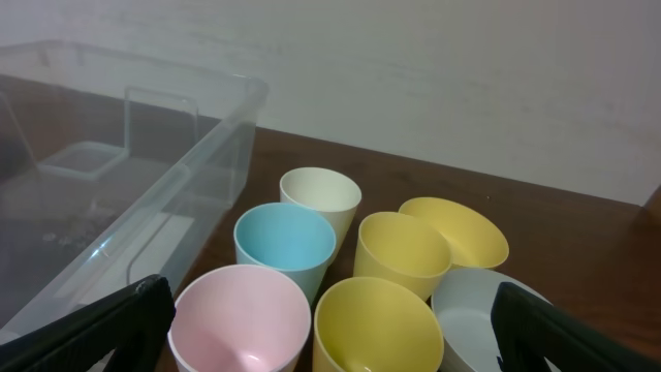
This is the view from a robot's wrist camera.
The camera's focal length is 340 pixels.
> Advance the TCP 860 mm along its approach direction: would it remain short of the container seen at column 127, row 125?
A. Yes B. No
B
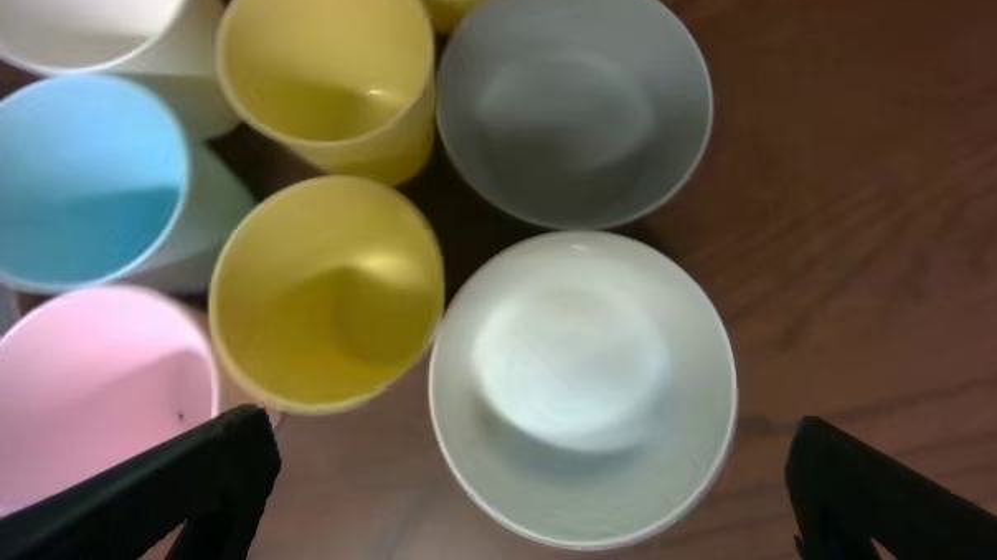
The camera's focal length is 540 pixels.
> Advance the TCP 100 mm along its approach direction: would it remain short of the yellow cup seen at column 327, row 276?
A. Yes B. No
A
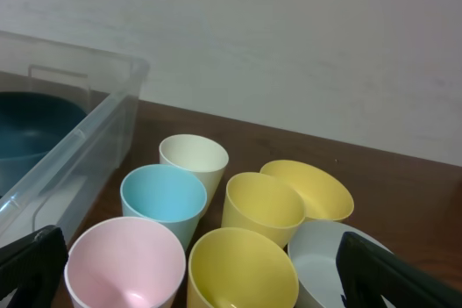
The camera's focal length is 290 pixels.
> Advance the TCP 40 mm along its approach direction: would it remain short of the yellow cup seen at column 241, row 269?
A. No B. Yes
B
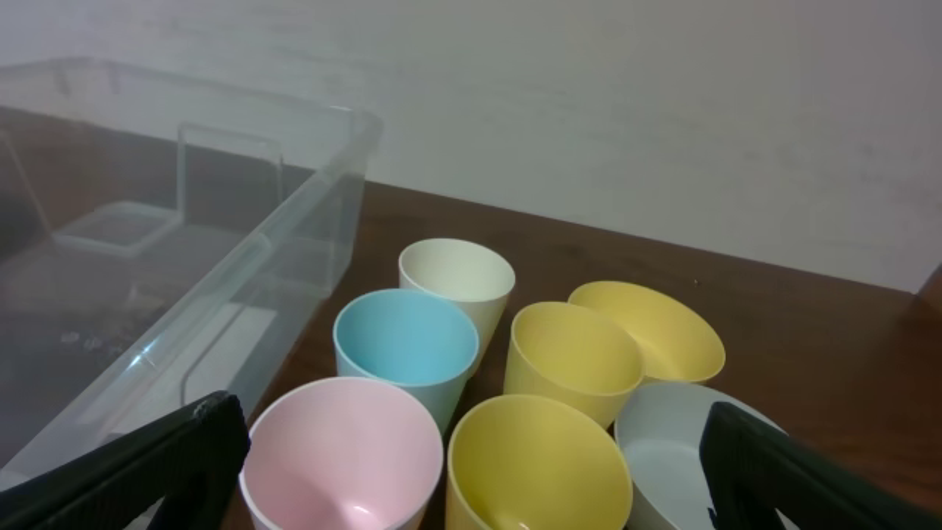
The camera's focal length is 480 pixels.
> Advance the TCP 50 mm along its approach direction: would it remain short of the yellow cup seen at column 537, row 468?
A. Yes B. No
A
